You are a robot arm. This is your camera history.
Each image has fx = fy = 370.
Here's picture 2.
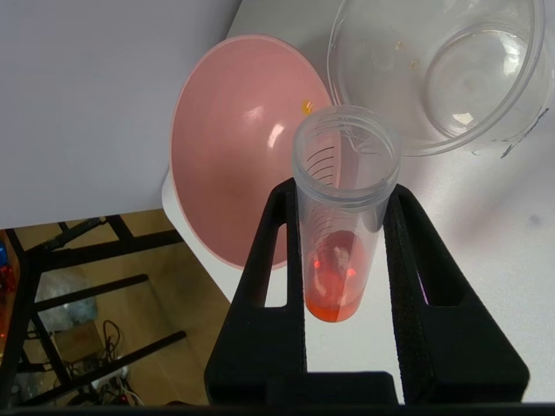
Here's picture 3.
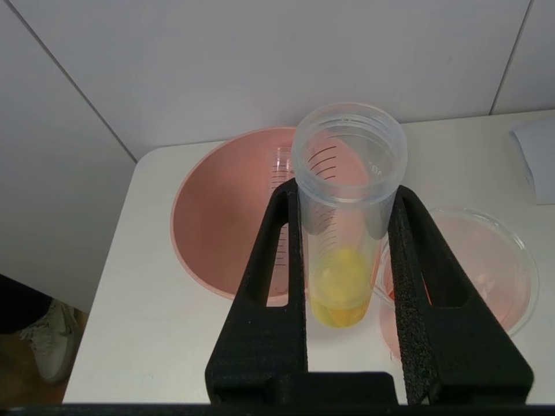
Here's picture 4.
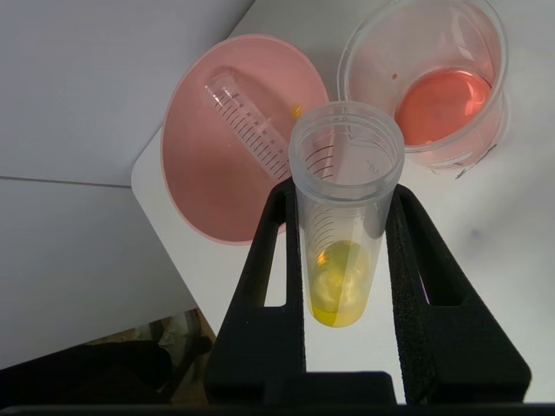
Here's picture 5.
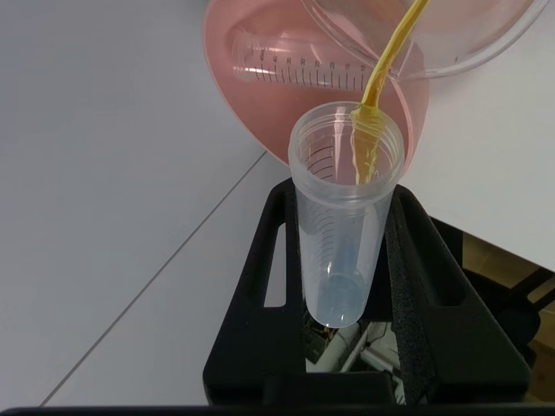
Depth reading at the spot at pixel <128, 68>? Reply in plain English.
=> Along the camera's viewing axis, the spot at pixel <128, 68> is 0.284 metres out.
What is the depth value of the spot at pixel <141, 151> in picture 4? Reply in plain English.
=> In camera coordinates, the spot at pixel <141, 151> in picture 4 has a depth of 0.431 metres.
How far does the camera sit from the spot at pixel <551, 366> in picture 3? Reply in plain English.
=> The spot at pixel <551, 366> in picture 3 lies at roughly 0.243 metres from the camera.
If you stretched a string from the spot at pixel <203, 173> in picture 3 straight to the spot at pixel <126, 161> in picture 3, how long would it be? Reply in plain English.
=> Taking depth into account, the spot at pixel <203, 173> in picture 3 and the spot at pixel <126, 161> in picture 3 are 0.196 metres apart.
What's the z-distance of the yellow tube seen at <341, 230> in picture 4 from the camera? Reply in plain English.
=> The yellow tube seen at <341, 230> in picture 4 lies at roughly 0.114 metres from the camera.
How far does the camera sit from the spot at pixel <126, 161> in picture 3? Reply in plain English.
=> Looking through the camera, the spot at pixel <126, 161> in picture 3 is about 0.462 metres away.
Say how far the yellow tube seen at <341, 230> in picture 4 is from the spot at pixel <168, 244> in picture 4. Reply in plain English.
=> The 3D distance between the yellow tube seen at <341, 230> in picture 4 and the spot at pixel <168, 244> in picture 4 comes to 0.325 metres.
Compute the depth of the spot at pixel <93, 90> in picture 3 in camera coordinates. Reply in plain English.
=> The range from the camera to the spot at pixel <93, 90> in picture 3 is 0.372 metres.
